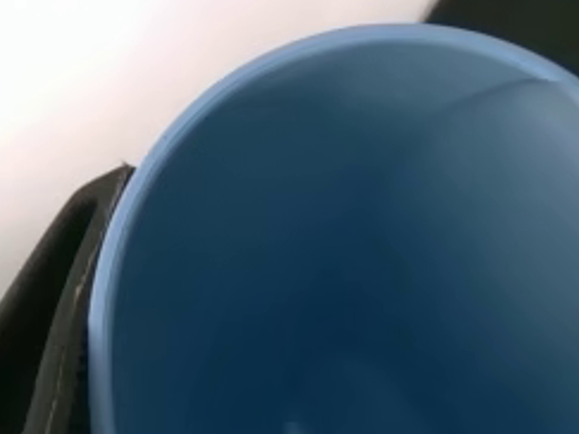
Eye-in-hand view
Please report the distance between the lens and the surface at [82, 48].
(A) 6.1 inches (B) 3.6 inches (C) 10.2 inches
C
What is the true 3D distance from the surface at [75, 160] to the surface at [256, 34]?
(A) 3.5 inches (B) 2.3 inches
A
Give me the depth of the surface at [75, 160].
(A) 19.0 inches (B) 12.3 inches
B
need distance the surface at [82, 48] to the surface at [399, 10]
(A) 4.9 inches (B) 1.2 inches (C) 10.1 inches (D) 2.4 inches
A
